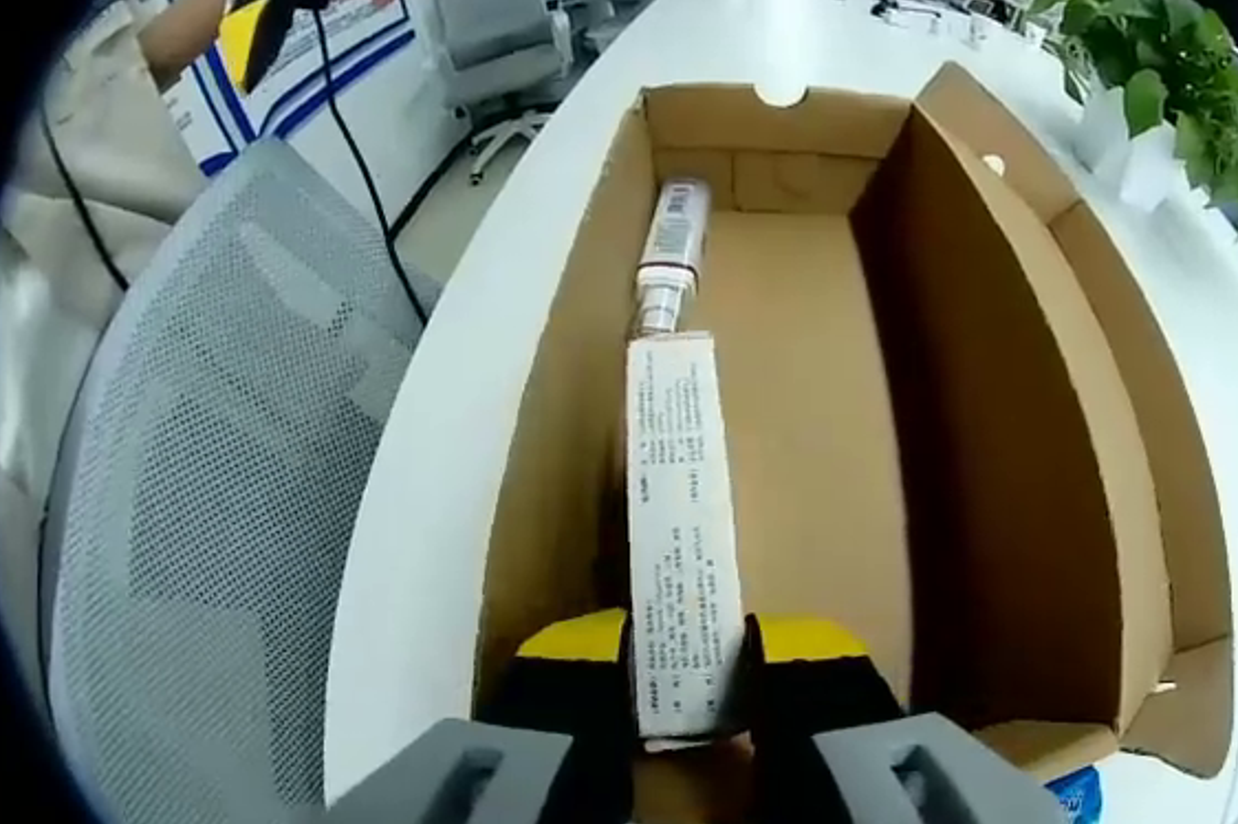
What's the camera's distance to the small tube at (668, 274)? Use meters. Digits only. 0.209
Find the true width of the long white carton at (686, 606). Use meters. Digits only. 0.026
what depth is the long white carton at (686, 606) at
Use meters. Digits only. 0.105
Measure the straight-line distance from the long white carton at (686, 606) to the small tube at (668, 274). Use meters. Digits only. 0.153
